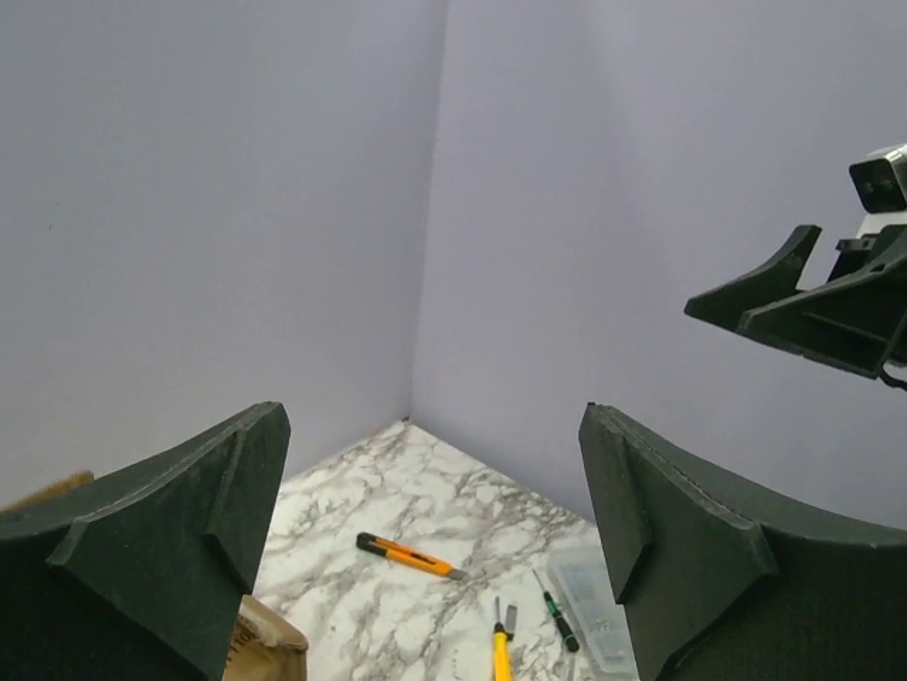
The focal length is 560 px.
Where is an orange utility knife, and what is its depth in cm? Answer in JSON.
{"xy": [366, 542], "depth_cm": 87.8}
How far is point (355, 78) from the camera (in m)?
0.841
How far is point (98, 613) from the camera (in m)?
0.072
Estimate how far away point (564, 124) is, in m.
0.882
